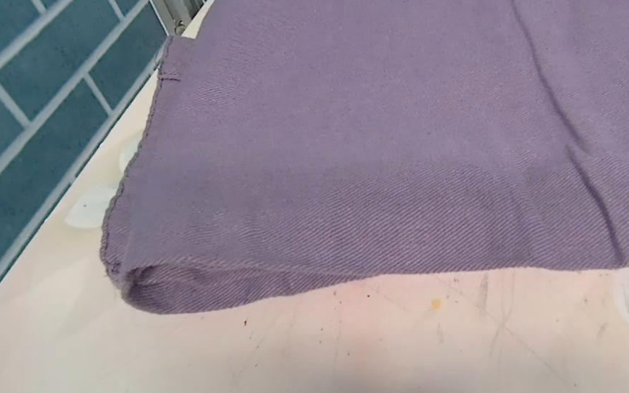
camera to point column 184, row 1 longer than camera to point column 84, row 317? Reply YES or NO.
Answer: YES
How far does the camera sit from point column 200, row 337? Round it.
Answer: ~0.23 m
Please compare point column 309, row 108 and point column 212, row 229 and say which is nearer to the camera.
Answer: Point column 212, row 229
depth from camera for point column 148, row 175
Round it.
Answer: ~0.24 m
